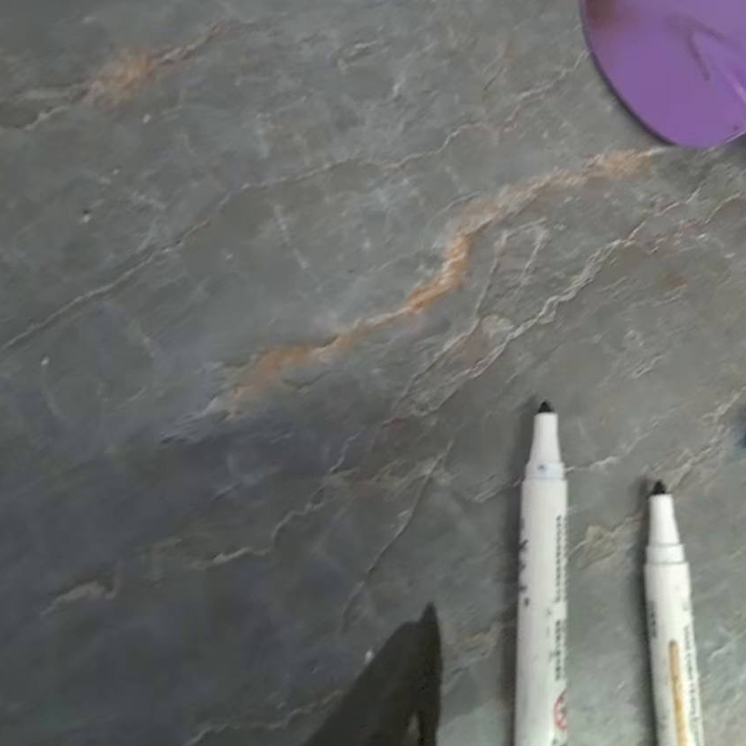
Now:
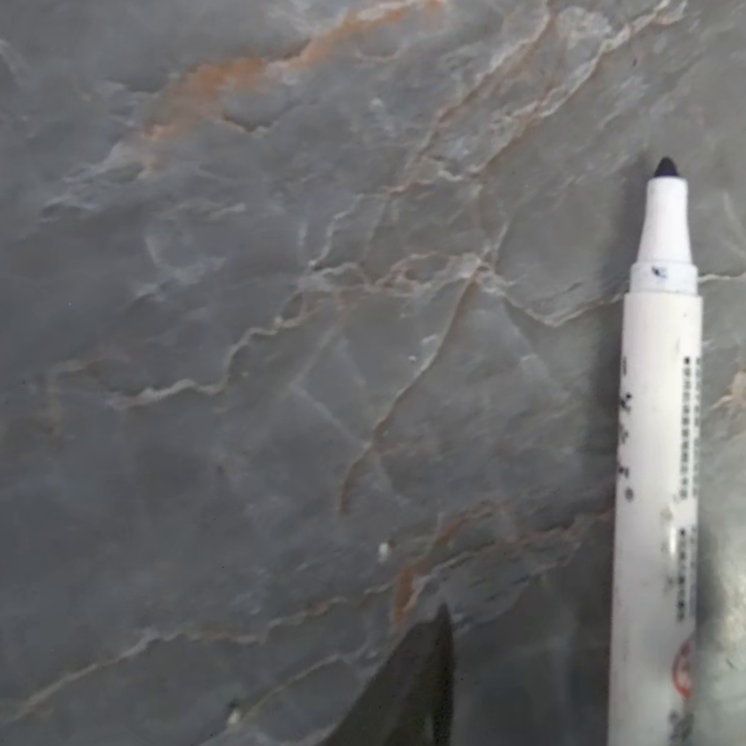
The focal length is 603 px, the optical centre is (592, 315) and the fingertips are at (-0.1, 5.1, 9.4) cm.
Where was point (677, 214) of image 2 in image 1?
[551, 433]
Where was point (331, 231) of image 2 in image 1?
[345, 448]
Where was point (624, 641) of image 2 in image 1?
[524, 697]
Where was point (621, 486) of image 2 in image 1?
[521, 598]
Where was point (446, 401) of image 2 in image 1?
[412, 553]
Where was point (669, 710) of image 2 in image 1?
[553, 738]
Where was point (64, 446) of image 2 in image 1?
[159, 596]
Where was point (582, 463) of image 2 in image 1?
[496, 588]
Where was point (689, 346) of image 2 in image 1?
[560, 510]
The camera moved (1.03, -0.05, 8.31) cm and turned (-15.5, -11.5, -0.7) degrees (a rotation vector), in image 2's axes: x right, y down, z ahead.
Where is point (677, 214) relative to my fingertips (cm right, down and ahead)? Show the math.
Match in image 1: (551, 433)
Lens distortion: small, but non-square pixels can throw off triangulation
Estimated depth ≈ 10.4 cm
Right of the camera = (x - centre x) · depth / focal length = (677 - 592) · 10.4 / 603 = 1.5 cm
Down from the camera = (y - centre y) · depth / focal length = (214 - 315) · 10.4 / 603 = -1.7 cm
Offset = (right, down, depth) - fingertips = (1.5, -1.7, 10.4) - (-0.1, 5.1, 9.4) = (1.6, -6.8, 1.0) cm
Would the fingertips close on that exact spot? no
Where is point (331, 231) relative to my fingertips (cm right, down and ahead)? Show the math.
Match in image 1: (345, 448)
Lens distortion: small
With the camera's turn undone = (345, 448) rotated by (15.5, 11.5, 0.7) degrees = (481, 277)
Parallax in x = 481 - 331 = 150 px
Pixels from centre = 481 - 592 = -111 px
Depth = (focal length · move right - pixels from centre · move ahead) / parallax = (603 · 1.03 - (-111) · 8.31) / 150 = (621.09 - (-922.41)) / 150 = 1543.5 / 150 = 10.3 cm
Right of the camera = (x - centre x) · depth / focal length = (331 - 592) · 10.3 / 603 = -4.5 cm
Down from the camera = (y - centre y) · depth / focal length = (231 - 315) · 10.3 / 603 = -1.4 cm
Offset = (right, down, depth) - fingertips = (-4.5, -1.4, 10.3) - (-0.1, 5.1, 9.4) = (-4.4, -6.5, 0.9) cm
Would the fingertips close on that exact spot? no
